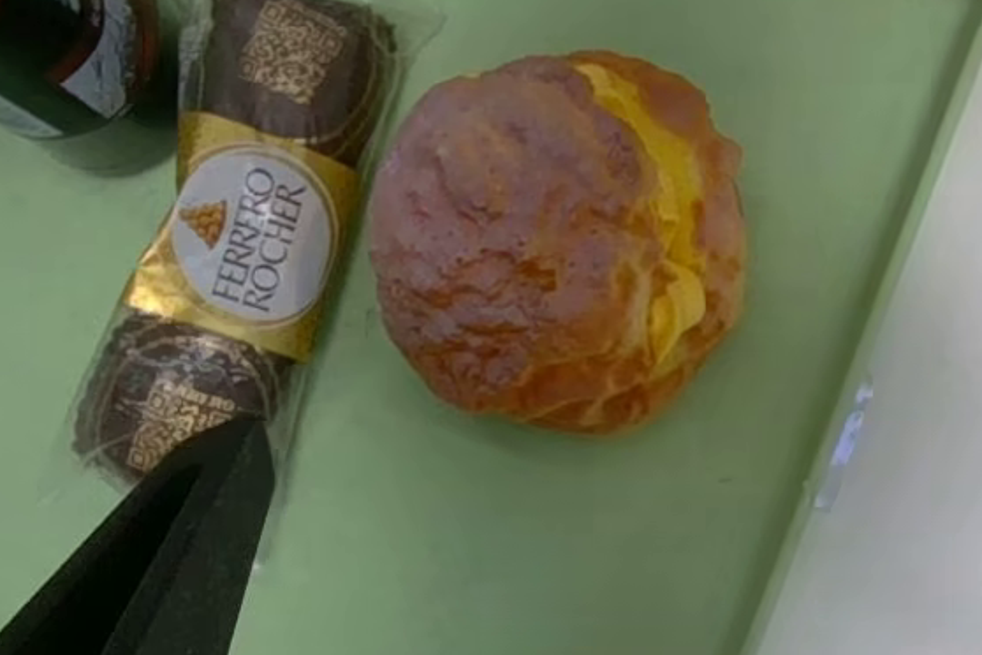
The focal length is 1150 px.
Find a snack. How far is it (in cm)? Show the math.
Location: (558, 238)
Opposite edges: (541, 57), (575, 431)
Apparent size = √((575 - 541)² + (431 - 57)²) = 376 px
True size ≈ 7.1 cm
Depth = focal length × true size / apparent size = 1150 × 7.1 / 376 = 21.7 cm
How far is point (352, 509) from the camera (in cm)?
26.0
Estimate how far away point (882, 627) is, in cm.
24.3
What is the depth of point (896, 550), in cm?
24.4
